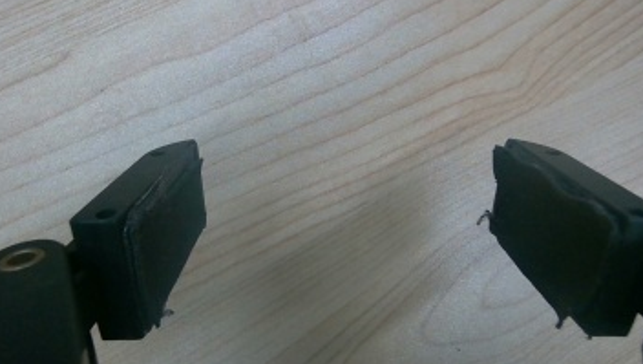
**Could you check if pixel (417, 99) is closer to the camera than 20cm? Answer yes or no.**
yes

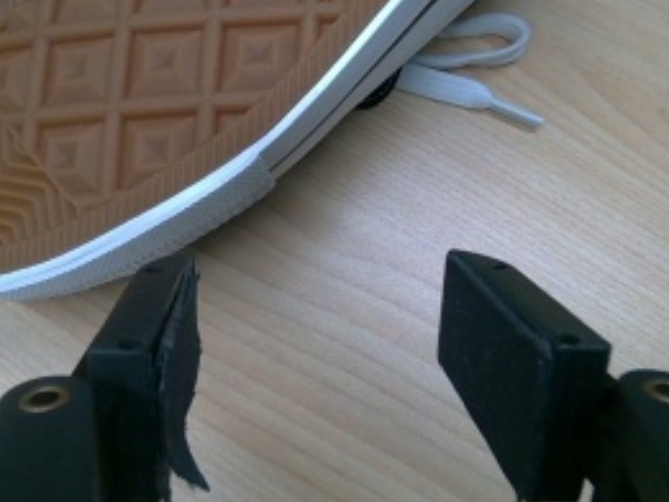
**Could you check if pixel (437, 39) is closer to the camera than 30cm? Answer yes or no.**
yes

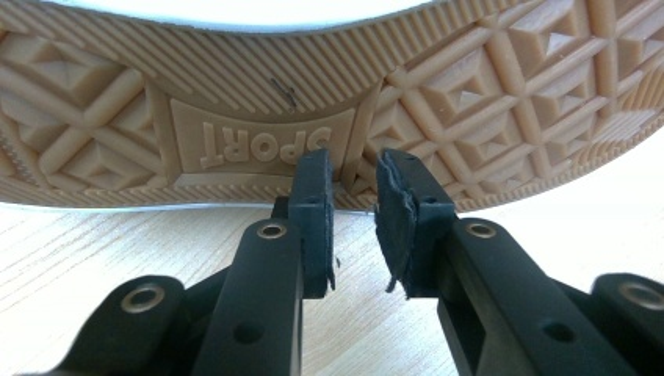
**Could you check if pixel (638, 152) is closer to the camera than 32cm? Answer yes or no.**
yes

